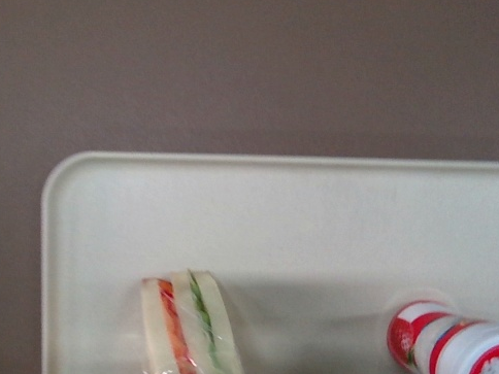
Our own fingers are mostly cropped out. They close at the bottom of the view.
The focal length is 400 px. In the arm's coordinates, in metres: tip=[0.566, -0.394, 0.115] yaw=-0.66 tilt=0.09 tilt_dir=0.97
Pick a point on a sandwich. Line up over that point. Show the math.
Sandwich: pixel (194, 371)
Spot straight below the gripper: (181, 324)
Error right in the picture ≈ 0.008 m
Error up in the picture ≈ -0.019 m
Picture right, in the arm's axes = (cos(yaw), sin(yaw)) = (cos(-0.66), sin(-0.66)) = (0.790, -0.613)
Picture up, in the arm's axes = (-sin(yaw), cos(yaw)) = (0.613, 0.790)
Move = error right × picture right + error up × picture up = 0.008 × (0.790, -0.613) + (-0.019) × (0.613, 0.790) = (-0.005, -0.020) m
Goal = tip + move = (0.566, -0.394) + (-0.005, -0.020) = (0.561, -0.414) m
Distance to move = √((-0.005)² + (-0.020)²) = 0.021 m
Lined up before the move (within 0.02 m)? 0.021 ≥ 0.02, so no
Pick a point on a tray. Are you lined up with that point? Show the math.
Tray: pixel (302, 226)
Spot straight below the gripper: (181, 324)
Error right in the picture ≈ 0.080 m
Error up in the picture ≈ 0.054 m
Picture right, in the arm's axes = (cos(yaw), sin(yaw)) = (cos(-0.66), sin(-0.66)) = (0.790, -0.613)
Picture up, in the arm's axes = (-sin(yaw), cos(yaw)) = (0.613, 0.790)
Move = error right × picture right + error up × picture up = 0.080 × (0.790, -0.613) + 0.054 × (0.613, 0.790) = (0.096, -0.006) m
Goal = tip + move = (0.566, -0.394) + (0.096, -0.006) = (0.662, -0.400) m
Distance to move = √(0.096² + (-0.006)²) = 0.096 m
Lined up (within 0.02 m)? 0.096 ≥ 0.02, so no
